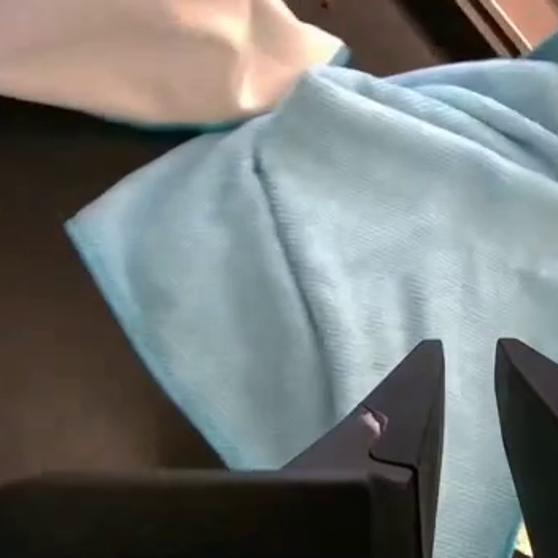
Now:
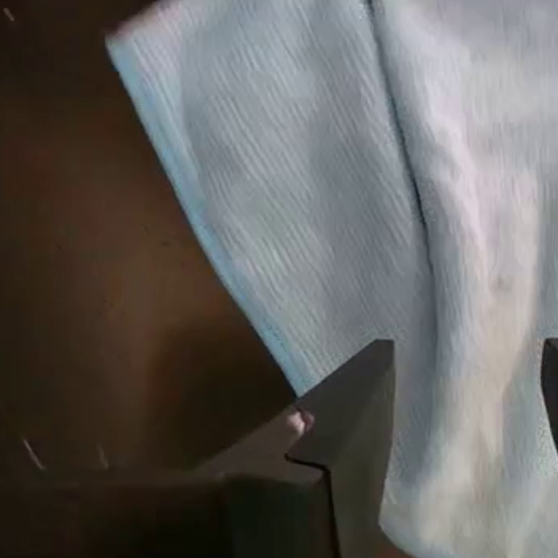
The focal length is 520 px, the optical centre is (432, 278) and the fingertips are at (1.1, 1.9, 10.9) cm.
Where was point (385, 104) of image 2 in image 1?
[280, 248]
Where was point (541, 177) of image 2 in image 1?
[399, 285]
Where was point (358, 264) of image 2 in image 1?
[270, 364]
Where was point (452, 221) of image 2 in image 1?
[336, 324]
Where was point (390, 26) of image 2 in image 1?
[278, 192]
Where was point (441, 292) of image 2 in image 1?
[333, 377]
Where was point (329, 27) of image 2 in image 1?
[234, 196]
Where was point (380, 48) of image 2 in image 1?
[272, 209]
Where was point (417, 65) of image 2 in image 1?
[300, 219]
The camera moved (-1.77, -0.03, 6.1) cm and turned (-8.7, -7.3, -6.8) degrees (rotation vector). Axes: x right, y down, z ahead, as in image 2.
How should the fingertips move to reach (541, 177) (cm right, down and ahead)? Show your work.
Match in image 1: (399, 285)
Lens distortion: small
Corrected for the turn = (399, 285) rotated by (8.7, 7.3, 6.8) degrees = (469, 206)
Parallax in x = 469 - 541 = -72 px
Pixels from centre = 469 - 432 = 37 px
Depth = (focal length * move right - pixels from centre * move ahead) / parallax = (520 * (-1.77) - 37 * 6.1) / (-72) = (-920.4 - 225.7) / (-72) = -1146.1 / (-72) = 15.9 cm
Right of the camera = (x - centre x) * depth / focal length = (541 - 432) * 15.9 / 520 = 3.3 cm
Down from the camera = (y - centre y) * depth / focal length = (177 - 278) * 15.9 / 520 = -3.1 cm
Offset = (right, down, depth) - fingertips = (3.3, -3.1, 15.9) - (1.1, 1.9, 10.9) = (2.2, -5.0, 5.0) cm
Between the fingers? no
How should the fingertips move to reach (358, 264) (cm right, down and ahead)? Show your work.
Match in image 1: (270, 364)
Lens distortion: small, but the point shifts too little to triangulate reliably
Depth by eye ~ 15.6 cm
Right of the camera = (x - centre x) * depth / focal length = (358 - 432) * 15.6 / 520 = -2.2 cm
Down from the camera = (y - centre y) * depth / focal length = (264 - 278) * 15.6 / 520 = -0.4 cm
Offset = (right, down, depth) - fingertips = (-2.2, -0.4, 15.6) - (1.1, 1.9, 10.9) = (-3.3, -2.3, 4.7) cm
Between the fingers? no
